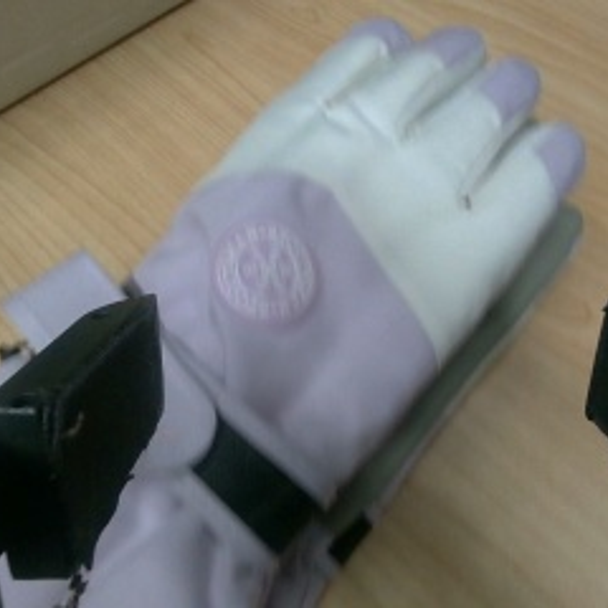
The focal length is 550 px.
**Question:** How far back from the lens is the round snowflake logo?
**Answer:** Around 14.8 centimetres

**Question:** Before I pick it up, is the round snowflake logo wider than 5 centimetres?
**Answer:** Nope

